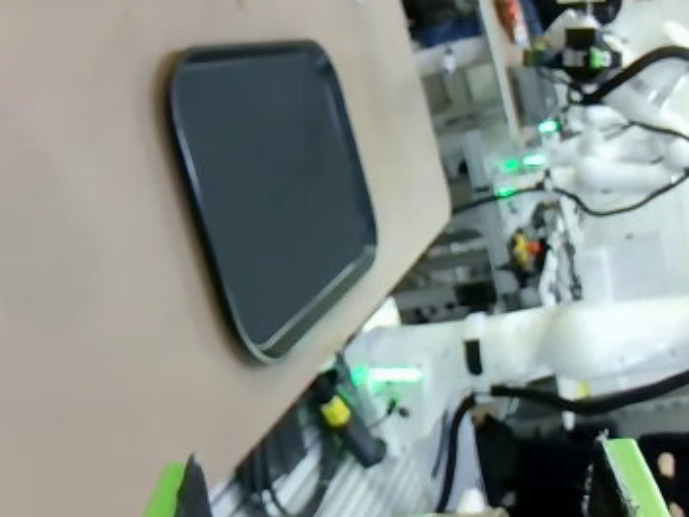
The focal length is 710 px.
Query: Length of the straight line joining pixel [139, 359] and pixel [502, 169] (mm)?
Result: 2332 mm
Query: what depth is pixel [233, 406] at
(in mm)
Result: 533 mm
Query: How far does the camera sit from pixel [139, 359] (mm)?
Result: 447 mm
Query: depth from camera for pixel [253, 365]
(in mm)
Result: 568 mm
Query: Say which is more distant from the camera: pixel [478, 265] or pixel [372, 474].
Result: Pixel [478, 265]
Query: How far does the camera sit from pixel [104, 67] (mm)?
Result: 450 mm
